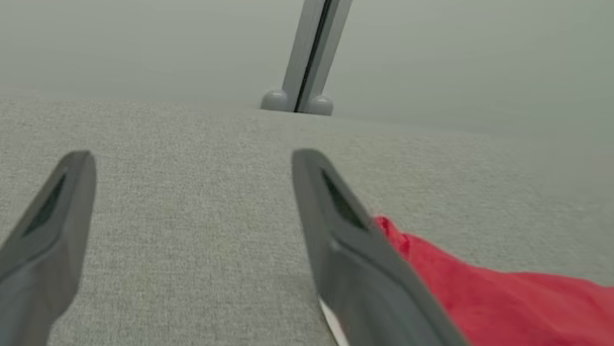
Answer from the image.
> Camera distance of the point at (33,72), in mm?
643
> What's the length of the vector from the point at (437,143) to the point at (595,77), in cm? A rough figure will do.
56
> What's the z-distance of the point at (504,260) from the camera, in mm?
315
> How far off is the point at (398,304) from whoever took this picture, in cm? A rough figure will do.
7
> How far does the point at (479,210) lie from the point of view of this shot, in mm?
356
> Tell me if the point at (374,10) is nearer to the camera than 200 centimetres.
Yep
